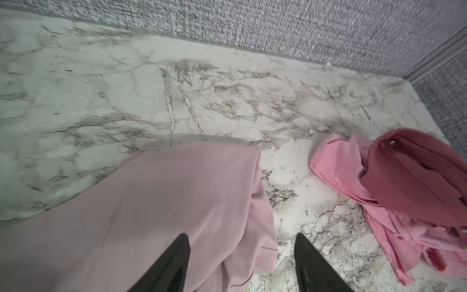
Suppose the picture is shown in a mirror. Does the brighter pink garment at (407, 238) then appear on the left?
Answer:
Yes
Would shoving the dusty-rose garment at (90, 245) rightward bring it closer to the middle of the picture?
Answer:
Yes
